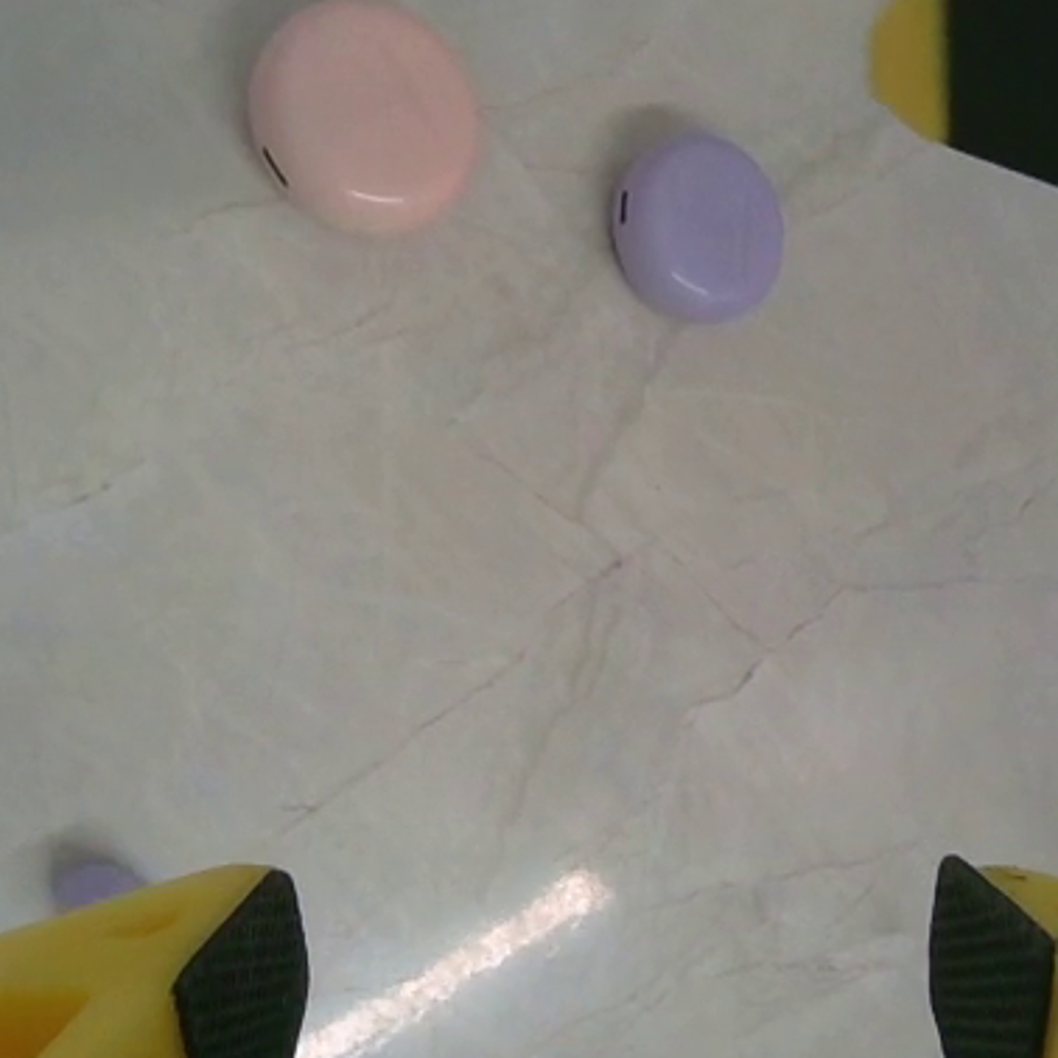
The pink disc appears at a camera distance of 228 mm.
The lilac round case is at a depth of 279 mm.
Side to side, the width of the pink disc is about 48 mm.
